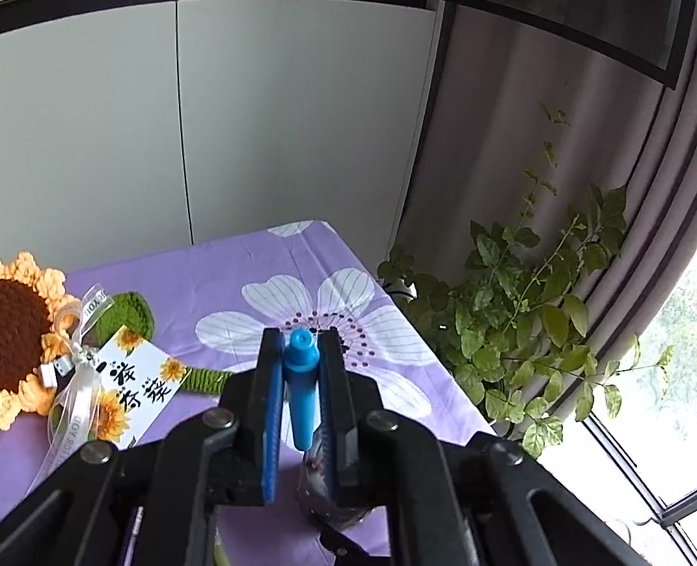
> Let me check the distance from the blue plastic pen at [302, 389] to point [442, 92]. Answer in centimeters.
89.3
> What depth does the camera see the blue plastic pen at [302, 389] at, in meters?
0.116
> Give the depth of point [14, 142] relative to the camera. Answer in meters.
0.423
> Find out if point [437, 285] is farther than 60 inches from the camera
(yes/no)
No.
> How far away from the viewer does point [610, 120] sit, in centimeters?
54.5
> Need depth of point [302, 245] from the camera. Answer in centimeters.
54.7
